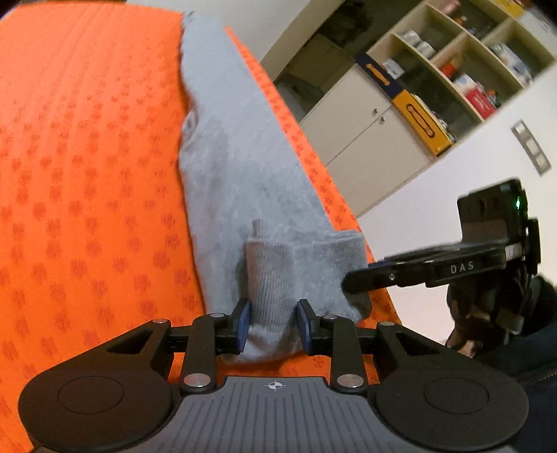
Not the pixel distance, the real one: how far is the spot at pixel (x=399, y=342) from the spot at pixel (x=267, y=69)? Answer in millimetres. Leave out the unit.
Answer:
2342
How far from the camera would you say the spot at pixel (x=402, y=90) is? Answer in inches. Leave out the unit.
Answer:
40.0
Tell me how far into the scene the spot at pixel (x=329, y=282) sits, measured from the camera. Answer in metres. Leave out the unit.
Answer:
0.182
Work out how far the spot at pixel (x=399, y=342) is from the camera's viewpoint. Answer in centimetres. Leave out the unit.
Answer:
8.2
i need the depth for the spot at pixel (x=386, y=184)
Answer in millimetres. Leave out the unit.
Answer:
1225
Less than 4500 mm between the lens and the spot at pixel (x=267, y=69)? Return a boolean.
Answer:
true
